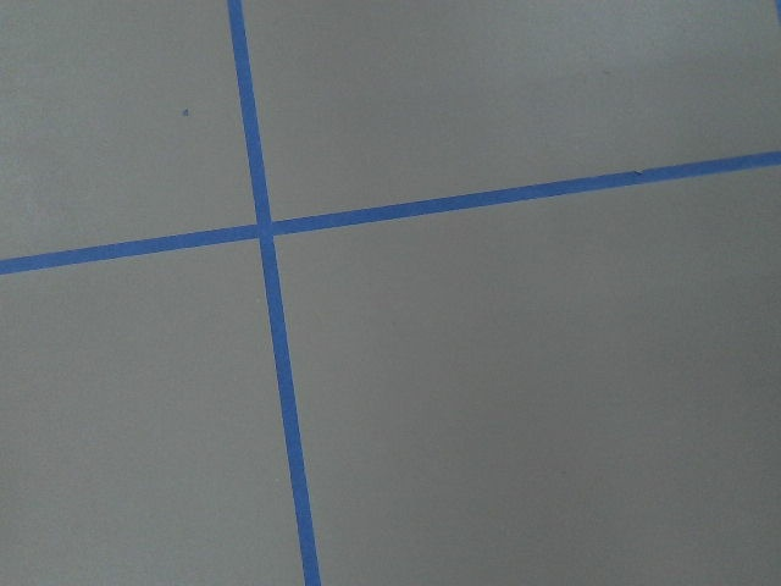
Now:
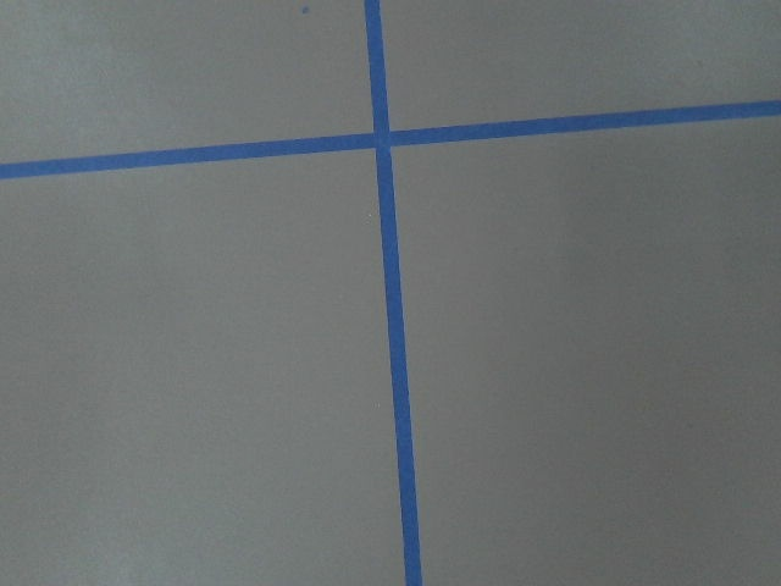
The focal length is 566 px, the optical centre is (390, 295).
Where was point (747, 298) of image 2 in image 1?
[604, 352]
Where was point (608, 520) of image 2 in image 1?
[497, 569]
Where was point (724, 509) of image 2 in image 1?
[600, 548]
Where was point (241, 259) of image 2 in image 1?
[136, 351]
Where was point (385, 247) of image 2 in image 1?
[273, 329]
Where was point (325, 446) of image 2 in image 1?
[227, 524]
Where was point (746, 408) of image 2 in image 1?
[612, 453]
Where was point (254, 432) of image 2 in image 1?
[158, 517]
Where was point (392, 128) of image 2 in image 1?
[273, 219]
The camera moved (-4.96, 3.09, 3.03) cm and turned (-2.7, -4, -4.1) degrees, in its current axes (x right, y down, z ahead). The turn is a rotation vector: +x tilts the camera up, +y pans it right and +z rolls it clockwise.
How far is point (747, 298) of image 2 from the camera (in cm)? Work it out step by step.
In image 1: (604, 352)
Lens distortion: small
Without the rotation = (604, 352) rotated by (2.7, 4, 4.1) degrees = (646, 343)
Shift in x = 646 - 747 = -101 px
Pixels from centre = 646 - 390 = 256 px
Depth = (focal length * move right - pixels from centre * move ahead) / shift = (566 * (-4.96) - 256 * 3.03) / (-101) = (-2807.36 - 775.68) / (-101) = -3583.04 / (-101) = 35.5 cm
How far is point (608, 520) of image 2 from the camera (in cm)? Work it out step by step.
In image 1: (497, 569)
Lens distortion: small
Without the rotation = (497, 569) rotated by (2.7, 4, 4.1) degrees = (517, 549)
Shift in x = 517 - 608 = -91 px
Pixels from centre = 517 - 390 = 127 px
Depth = (focal length * move right - pixels from centre * move ahead) / shift = (566 * (-4.96) - 127 * 3.03) / (-91) = (-2807.36 - 384.81) / (-91) = -3192.17 / (-91) = 35.1 cm
